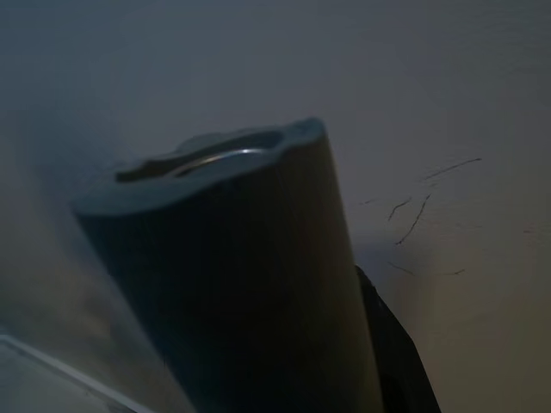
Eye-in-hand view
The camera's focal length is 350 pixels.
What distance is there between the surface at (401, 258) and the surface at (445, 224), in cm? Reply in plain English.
A string stretched from the surface at (401, 258) to the surface at (445, 224) would measure 3.1 cm.

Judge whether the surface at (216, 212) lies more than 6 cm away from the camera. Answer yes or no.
Yes

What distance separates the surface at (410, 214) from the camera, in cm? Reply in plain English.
The surface at (410, 214) lies at roughly 16.8 cm from the camera.

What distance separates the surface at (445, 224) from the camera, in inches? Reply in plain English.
From where the picture was taken, the surface at (445, 224) is about 6.4 in away.

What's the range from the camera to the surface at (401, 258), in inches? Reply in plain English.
Seen from the camera, the surface at (401, 258) lies at a depth of 7.3 in.

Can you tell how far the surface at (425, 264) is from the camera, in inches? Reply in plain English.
Relative to the camera, the surface at (425, 264) sits at a depth of 7.1 in.

